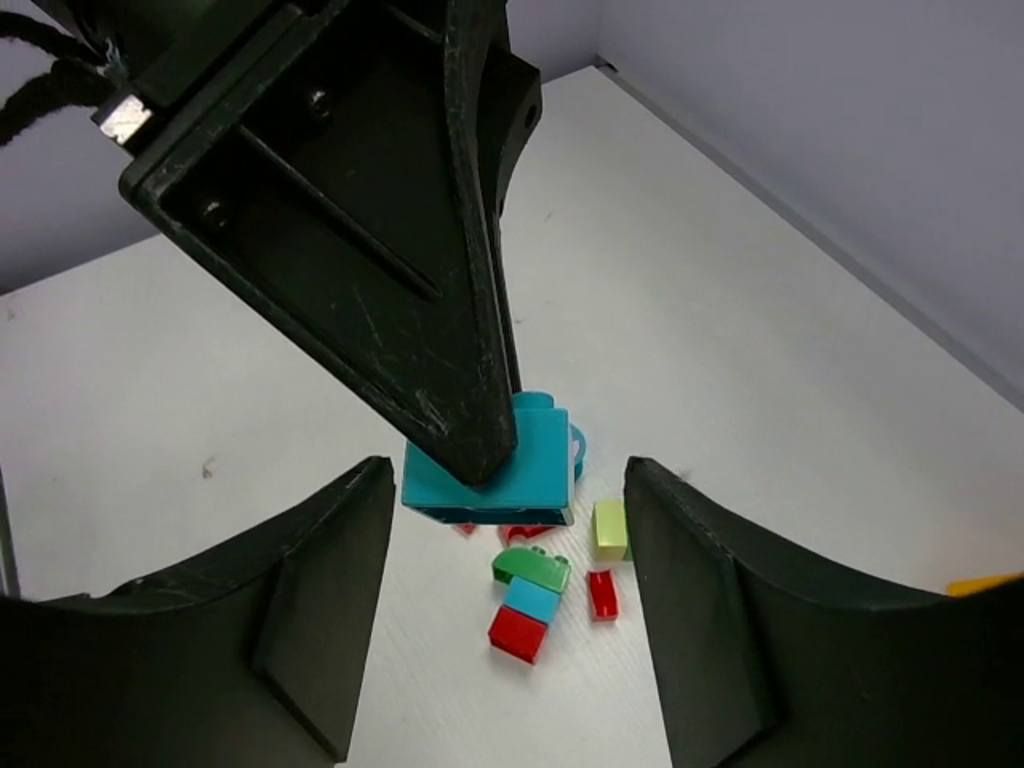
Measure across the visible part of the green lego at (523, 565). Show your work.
Real span ≈ 4.8 cm
Opposite edges: (493, 560), (569, 574)
Apparent span = sqrt((569 - 493)^2 + (574 - 560)^2) = 77 px
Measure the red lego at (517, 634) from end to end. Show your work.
Real span ≈ 3.0 cm
Opposite edges: (493, 623), (540, 645)
Apparent span = sqrt((540 - 493)^2 + (645 - 623)^2) = 52 px
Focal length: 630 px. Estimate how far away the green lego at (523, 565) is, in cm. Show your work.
Depth = focal length * real span / apparent span = 630 * 4.8 / 77 = 39.3 cm
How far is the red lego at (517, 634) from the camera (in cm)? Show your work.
Depth = focal length * real span / apparent span = 630 * 3.0 / 52 = 36.3 cm
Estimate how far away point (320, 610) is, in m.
0.10
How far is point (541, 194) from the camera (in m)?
0.63
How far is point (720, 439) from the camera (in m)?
0.47
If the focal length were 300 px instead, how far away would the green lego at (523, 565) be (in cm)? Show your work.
Depth = focal length * real span / apparent span = 300 * 4.8 / 77 = 18.7 cm
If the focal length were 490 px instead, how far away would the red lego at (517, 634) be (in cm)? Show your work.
Depth = focal length * real span / apparent span = 490 * 3.0 / 52 = 28.3 cm
